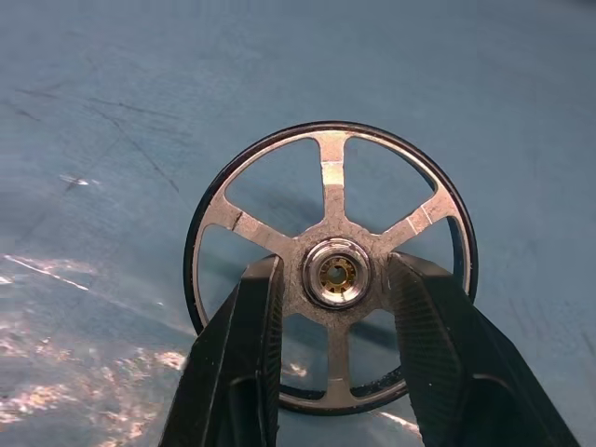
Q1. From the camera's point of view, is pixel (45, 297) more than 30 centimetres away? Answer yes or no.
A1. no

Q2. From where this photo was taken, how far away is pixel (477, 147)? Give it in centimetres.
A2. Roughly 20.8 centimetres from the viewpoint.

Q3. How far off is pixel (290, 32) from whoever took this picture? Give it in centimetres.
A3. 23.8 centimetres or so.

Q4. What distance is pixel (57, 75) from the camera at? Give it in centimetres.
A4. Maybe 18.1 centimetres.

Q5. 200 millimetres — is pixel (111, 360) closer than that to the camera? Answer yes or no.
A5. yes

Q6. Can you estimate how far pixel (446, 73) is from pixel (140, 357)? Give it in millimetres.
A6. 244 millimetres or so.

